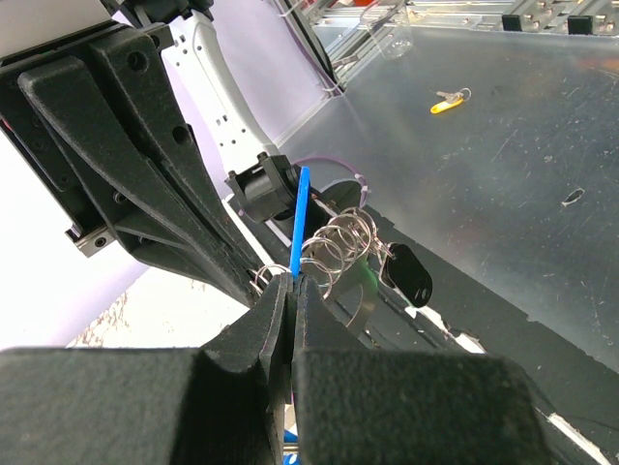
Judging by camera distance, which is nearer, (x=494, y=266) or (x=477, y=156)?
(x=494, y=266)

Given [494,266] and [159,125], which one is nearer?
[159,125]

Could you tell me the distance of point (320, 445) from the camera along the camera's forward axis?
0.029 meters

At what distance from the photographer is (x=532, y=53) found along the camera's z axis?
1.834ft

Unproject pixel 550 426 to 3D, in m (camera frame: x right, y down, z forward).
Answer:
(0.187, 0.148, 0.294)

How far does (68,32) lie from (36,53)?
0.015 metres

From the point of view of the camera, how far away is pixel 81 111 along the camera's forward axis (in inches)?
5.51

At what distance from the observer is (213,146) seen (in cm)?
75.8

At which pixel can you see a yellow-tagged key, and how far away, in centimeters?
(447, 100), 59.4 centimeters

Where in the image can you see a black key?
(411, 274)

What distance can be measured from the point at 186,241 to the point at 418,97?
1.892 feet

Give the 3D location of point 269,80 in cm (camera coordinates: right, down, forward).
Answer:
(-8.4, -30.4, 73.5)

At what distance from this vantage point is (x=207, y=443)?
0.038m

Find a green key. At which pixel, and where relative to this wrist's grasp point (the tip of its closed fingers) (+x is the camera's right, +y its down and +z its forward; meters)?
(364, 282), offset (0.033, 0.005, 0.048)

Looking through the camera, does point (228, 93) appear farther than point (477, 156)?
No

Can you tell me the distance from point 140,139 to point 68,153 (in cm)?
2.8

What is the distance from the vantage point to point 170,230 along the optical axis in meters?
0.178

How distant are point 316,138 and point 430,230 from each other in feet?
1.136

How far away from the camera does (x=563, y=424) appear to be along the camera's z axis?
0.293 meters

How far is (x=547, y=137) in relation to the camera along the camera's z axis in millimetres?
458
